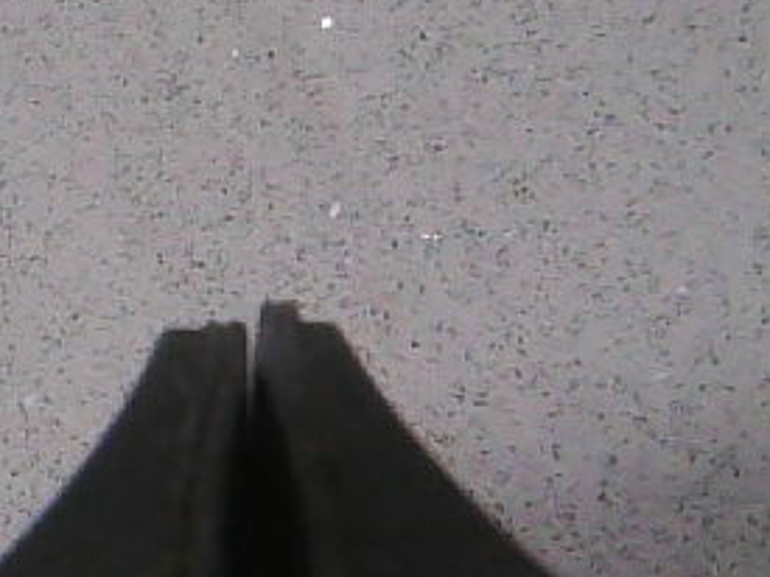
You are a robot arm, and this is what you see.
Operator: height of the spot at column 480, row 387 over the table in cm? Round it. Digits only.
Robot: 0
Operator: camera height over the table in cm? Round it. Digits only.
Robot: 39
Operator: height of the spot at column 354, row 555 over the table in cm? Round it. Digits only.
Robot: 32
